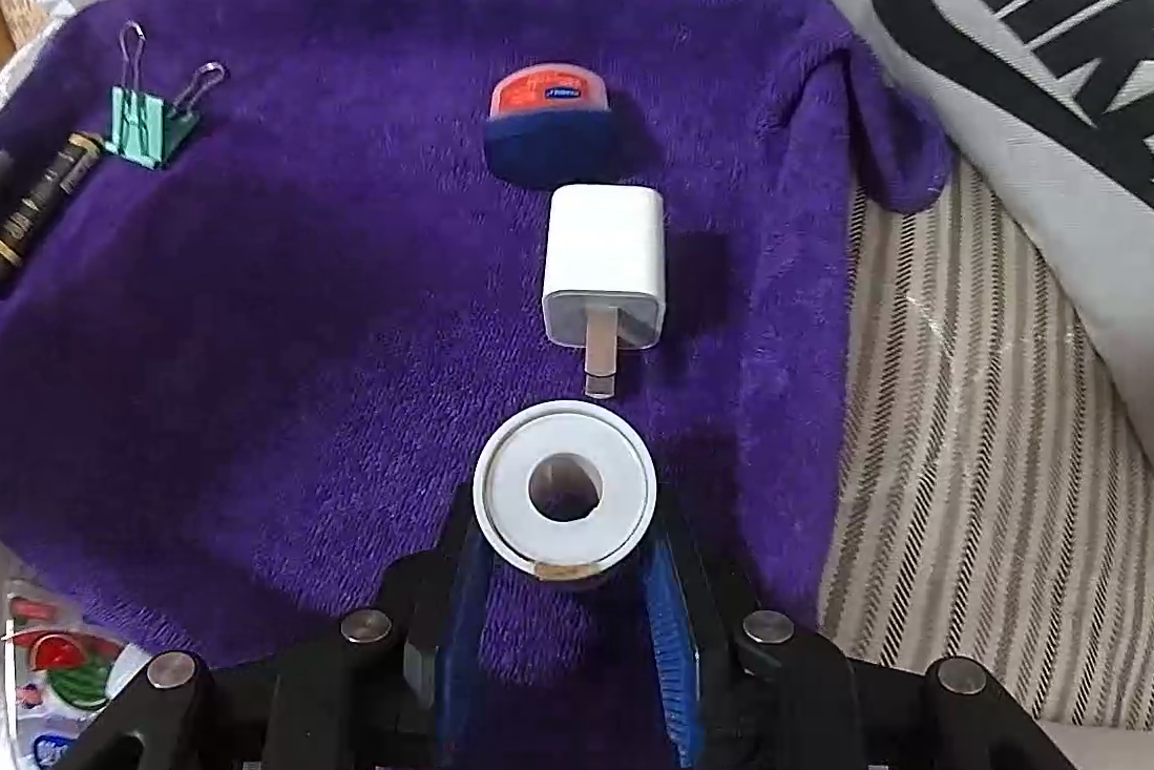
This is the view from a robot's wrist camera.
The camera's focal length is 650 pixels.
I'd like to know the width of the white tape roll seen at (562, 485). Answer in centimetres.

I'd estimate 3 centimetres.

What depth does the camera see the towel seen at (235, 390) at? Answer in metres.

It's roughly 0.16 metres from the lens.

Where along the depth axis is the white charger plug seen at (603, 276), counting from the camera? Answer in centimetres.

It's 13 centimetres away.

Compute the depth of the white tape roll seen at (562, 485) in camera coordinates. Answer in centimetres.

That's 11 centimetres.

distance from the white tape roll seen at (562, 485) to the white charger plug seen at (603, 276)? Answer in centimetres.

Around 5 centimetres, point to point.

